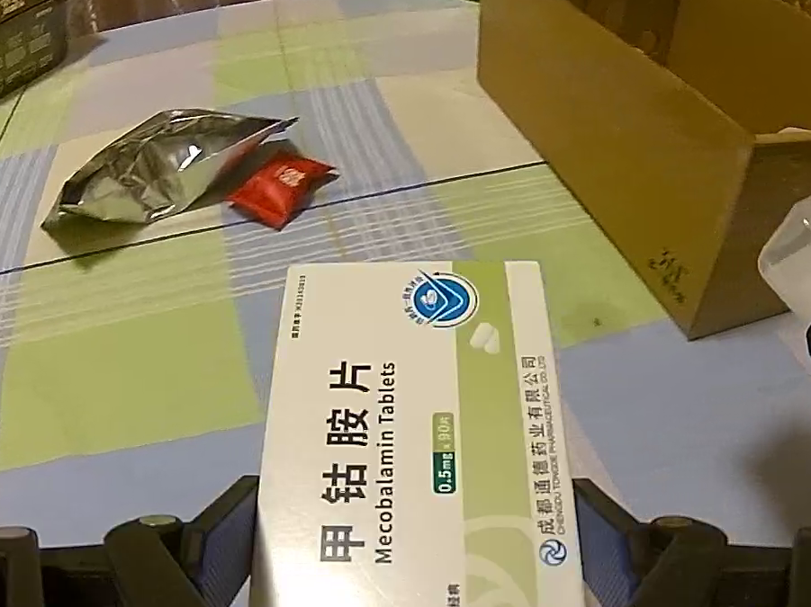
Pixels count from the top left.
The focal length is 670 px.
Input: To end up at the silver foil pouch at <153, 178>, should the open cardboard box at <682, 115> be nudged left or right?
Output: Left.
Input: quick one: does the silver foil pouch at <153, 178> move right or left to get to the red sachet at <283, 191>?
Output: Right.
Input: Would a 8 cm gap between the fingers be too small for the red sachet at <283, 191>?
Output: No.
